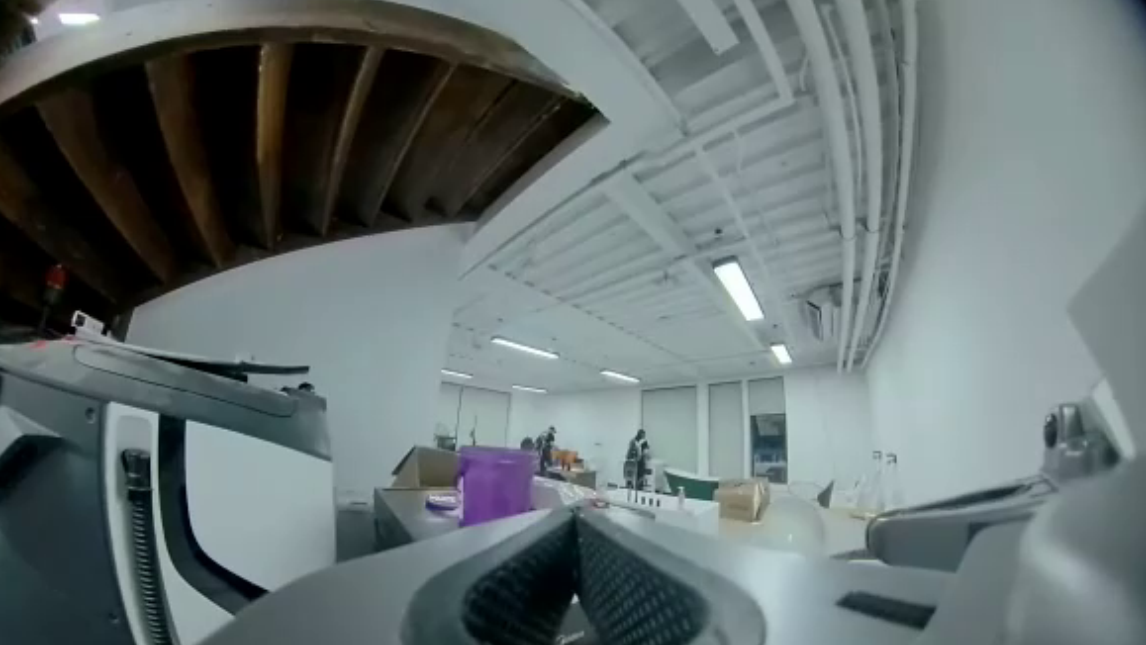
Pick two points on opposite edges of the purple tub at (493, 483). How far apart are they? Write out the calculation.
Physical span ≈ 14.1 cm
Edges: (458, 485), (533, 485)
Span in the image = 533 − 458 = 75 px
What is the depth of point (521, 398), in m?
5.843
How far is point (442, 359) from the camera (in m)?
1.920
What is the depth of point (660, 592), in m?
0.064
